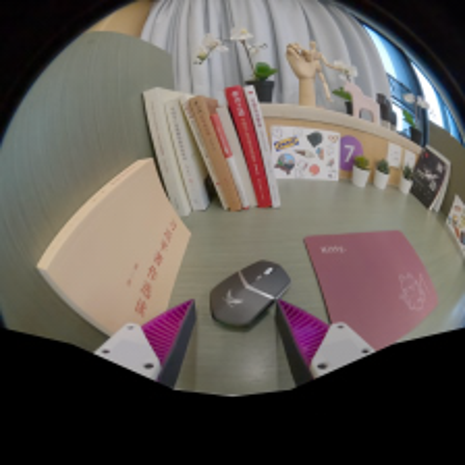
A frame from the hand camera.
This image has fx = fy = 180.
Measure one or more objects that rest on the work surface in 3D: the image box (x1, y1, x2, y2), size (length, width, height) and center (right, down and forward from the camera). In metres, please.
- black computer mouse: [210, 259, 291, 326], [0.095, 0.056, 0.030], [0.021, 0.073, 0.202] m

